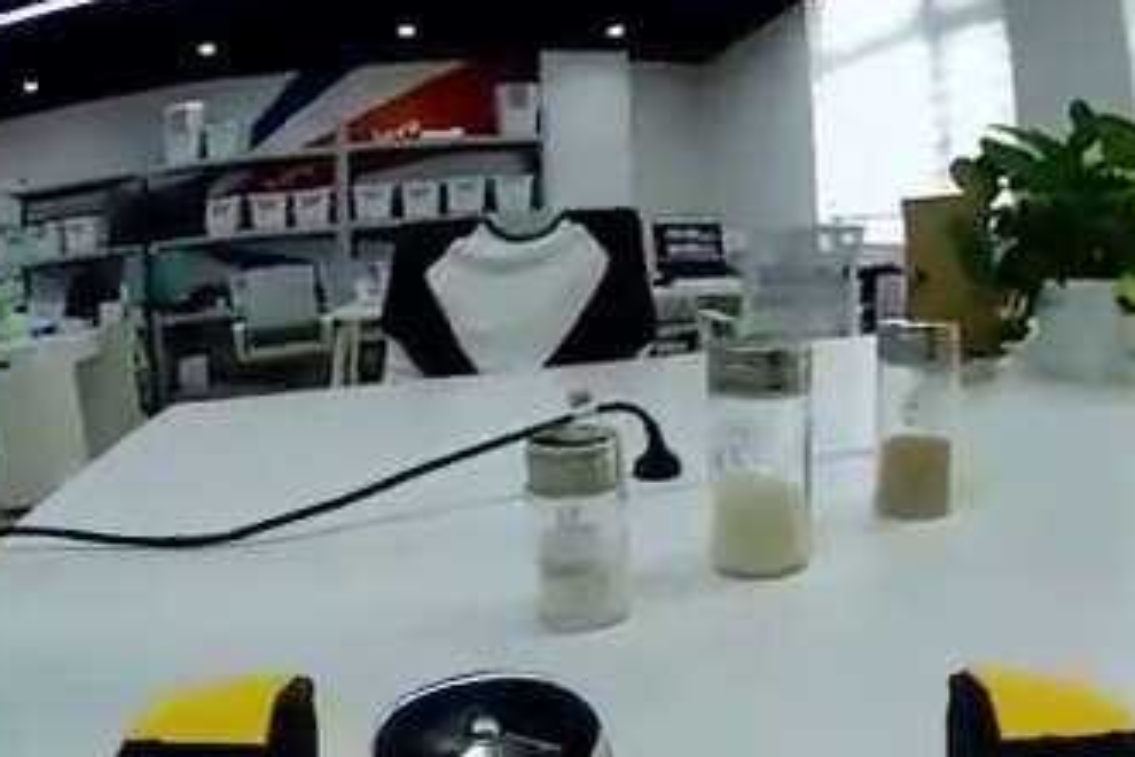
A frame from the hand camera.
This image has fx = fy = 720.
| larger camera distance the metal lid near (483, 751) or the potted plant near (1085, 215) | potted plant |
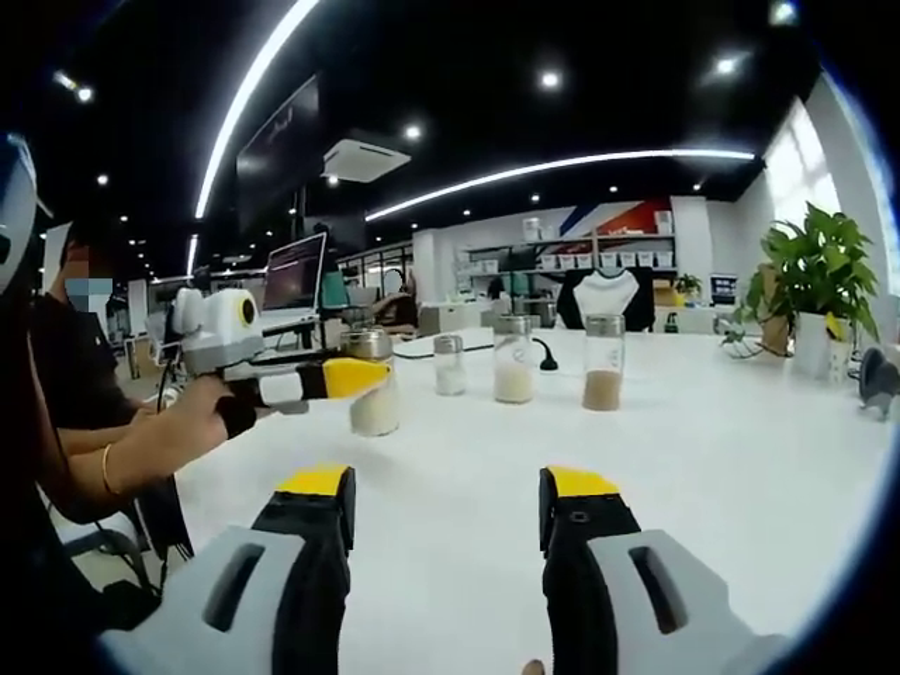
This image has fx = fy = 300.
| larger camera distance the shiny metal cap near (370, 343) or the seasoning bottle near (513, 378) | seasoning bottle |
